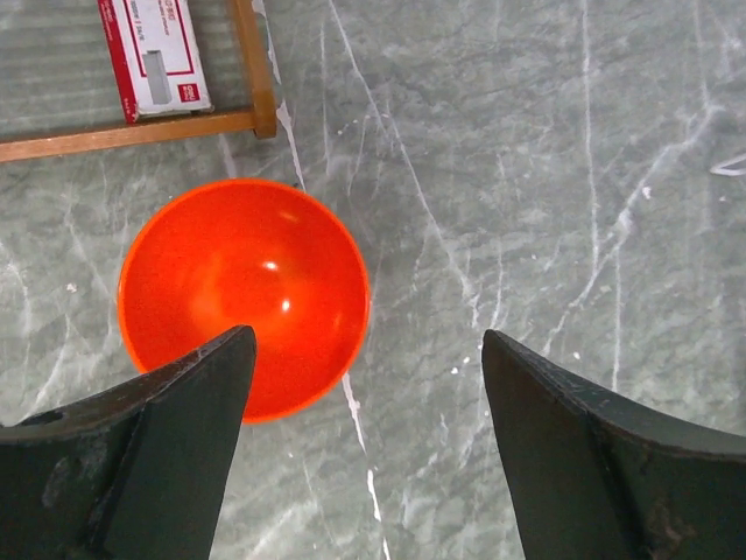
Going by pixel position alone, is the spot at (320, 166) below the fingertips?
no
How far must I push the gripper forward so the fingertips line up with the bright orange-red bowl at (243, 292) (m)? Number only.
0.069
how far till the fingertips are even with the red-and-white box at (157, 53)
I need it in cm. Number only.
16.4
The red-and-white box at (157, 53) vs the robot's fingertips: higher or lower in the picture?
higher
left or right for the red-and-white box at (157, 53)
left
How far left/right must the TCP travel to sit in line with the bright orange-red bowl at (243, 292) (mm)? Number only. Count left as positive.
70
